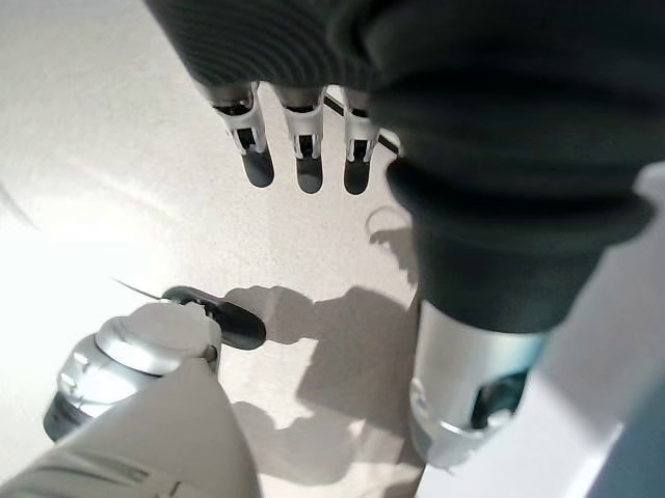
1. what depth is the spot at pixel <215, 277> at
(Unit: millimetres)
The spot at pixel <215, 277> sits about 618 millimetres away.
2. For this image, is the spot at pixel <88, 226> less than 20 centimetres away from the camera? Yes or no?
No
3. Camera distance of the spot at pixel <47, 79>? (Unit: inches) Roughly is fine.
Around 22 inches.
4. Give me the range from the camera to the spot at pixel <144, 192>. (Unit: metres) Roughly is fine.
Somewhere near 0.59 metres.
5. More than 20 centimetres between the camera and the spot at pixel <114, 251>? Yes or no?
Yes
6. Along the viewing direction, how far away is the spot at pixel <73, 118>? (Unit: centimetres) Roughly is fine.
Depth: 57 centimetres.
